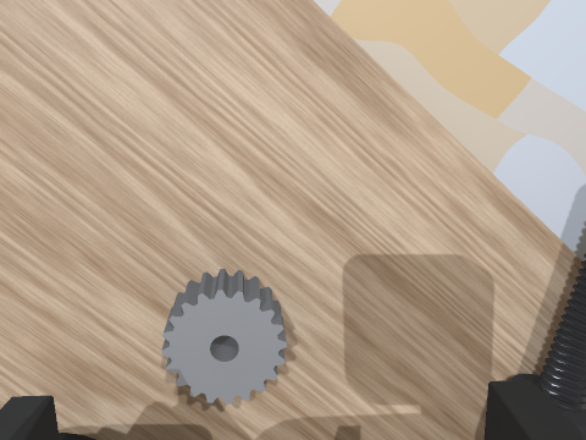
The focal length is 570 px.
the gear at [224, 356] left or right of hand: left
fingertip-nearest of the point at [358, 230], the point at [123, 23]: the point at [358, 230]
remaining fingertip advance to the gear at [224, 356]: 6.4 centimetres
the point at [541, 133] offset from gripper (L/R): 8.5 centimetres to the right
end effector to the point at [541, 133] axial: 8.6 centimetres
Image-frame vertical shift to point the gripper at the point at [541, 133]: up
